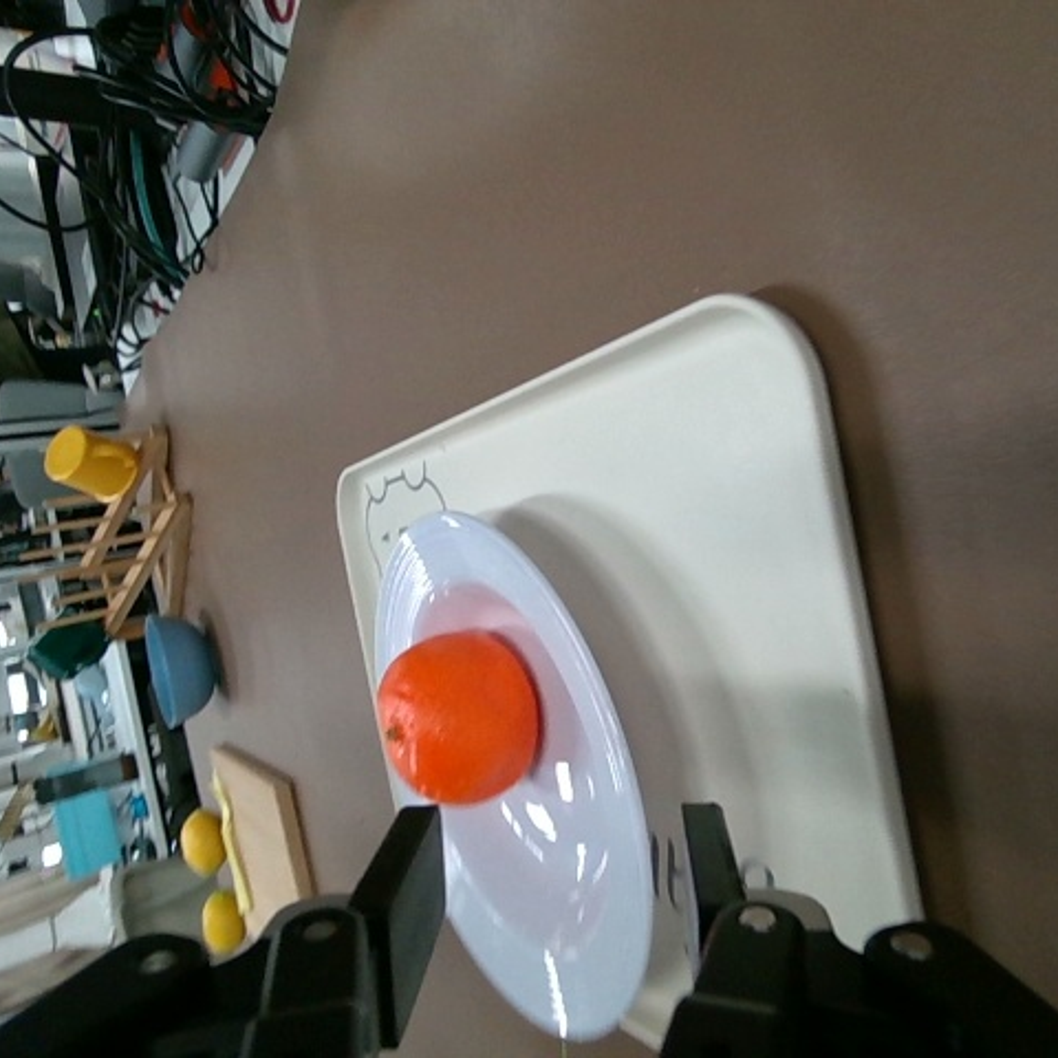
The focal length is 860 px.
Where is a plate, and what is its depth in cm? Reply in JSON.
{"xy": [567, 882], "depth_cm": 35.9}
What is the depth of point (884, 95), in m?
0.21
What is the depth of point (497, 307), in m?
0.36
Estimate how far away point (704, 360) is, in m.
0.26
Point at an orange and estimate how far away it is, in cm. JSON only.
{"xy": [459, 717], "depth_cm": 34.1}
